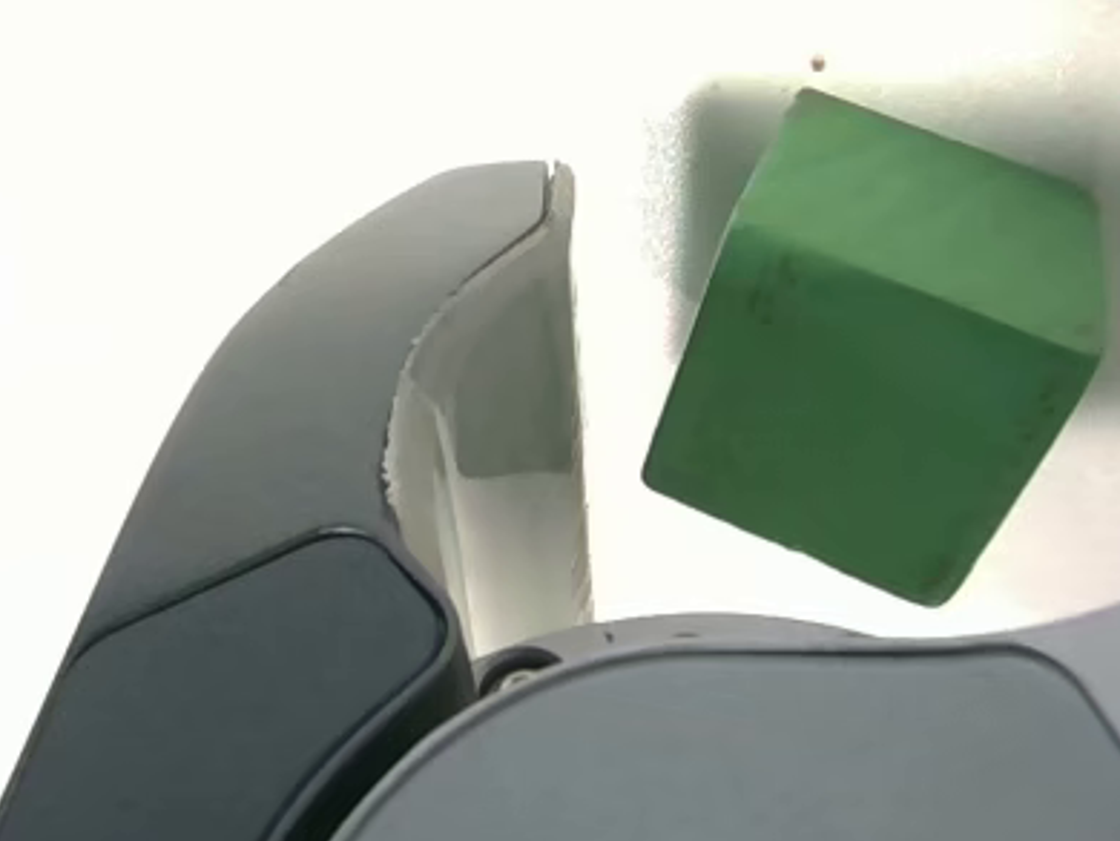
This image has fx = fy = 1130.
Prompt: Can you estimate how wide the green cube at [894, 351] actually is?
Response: Approx. 3.7 cm.

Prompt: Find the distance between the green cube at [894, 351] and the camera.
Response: Approx. 11.4 cm.

